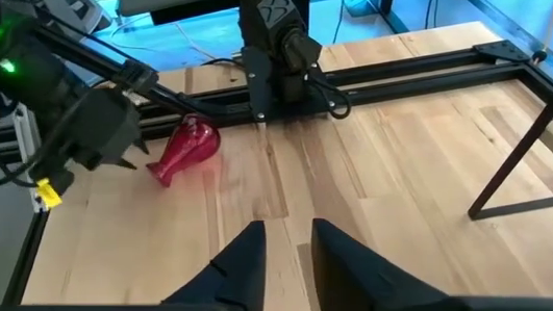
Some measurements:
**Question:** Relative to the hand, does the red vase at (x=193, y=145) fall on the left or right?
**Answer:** Left.

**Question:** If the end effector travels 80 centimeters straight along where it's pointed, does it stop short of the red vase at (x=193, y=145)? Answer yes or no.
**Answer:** No.

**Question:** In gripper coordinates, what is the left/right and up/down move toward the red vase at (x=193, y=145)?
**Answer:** Left 9.8 centimeters, down 6.6 centimeters.

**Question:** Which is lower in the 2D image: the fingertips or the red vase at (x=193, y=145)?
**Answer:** The fingertips.

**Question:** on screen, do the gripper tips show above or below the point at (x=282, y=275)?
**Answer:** Above.

